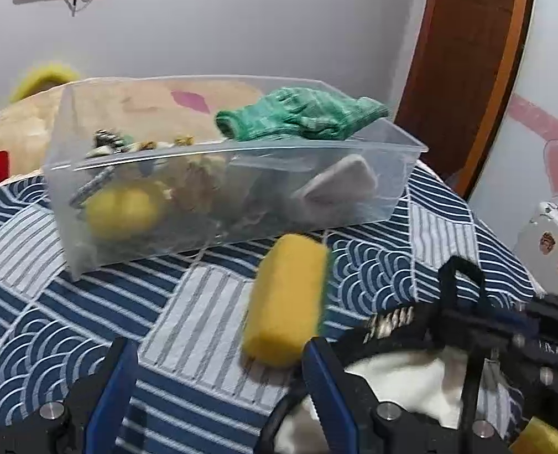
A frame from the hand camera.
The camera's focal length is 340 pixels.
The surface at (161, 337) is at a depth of 158 millimeters.
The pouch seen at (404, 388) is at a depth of 132 millimeters.
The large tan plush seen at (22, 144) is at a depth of 450 millimeters.
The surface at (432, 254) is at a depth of 261 millimeters.
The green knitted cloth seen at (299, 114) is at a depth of 221 millimeters.
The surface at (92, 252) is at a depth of 170 millimeters.
